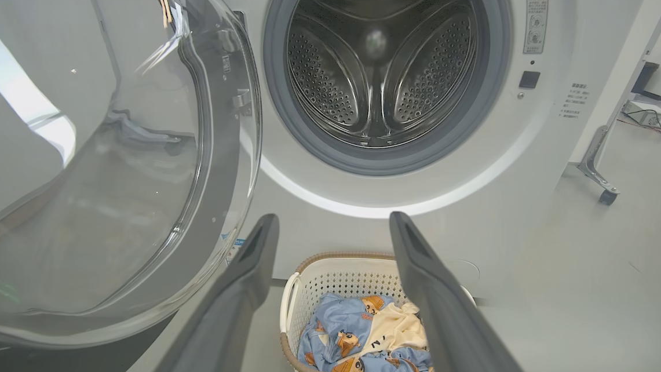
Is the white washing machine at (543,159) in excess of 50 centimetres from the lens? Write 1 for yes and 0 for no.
0
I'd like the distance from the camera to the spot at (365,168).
about 44.4 centimetres
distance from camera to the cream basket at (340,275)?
about 51.0 centimetres
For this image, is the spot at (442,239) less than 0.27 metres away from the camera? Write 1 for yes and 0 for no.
0
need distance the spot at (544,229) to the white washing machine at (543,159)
about 50.9 centimetres
